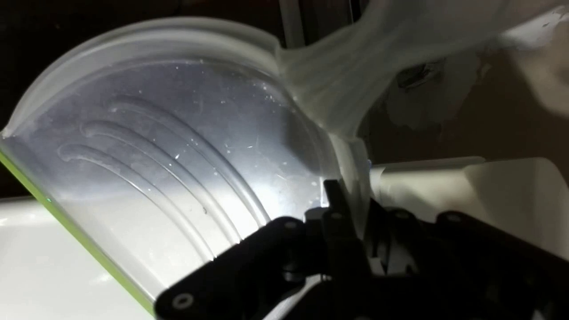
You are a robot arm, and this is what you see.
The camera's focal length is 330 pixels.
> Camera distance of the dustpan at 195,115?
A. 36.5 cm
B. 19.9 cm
B. 19.9 cm
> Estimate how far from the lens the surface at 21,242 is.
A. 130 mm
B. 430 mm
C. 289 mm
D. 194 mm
C. 289 mm
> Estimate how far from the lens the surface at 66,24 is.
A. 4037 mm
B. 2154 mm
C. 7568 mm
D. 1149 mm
D. 1149 mm
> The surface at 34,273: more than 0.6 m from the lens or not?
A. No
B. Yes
A. No
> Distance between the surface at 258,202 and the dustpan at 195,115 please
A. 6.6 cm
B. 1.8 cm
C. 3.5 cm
A. 6.6 cm
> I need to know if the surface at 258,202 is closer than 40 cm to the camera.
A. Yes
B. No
A. Yes
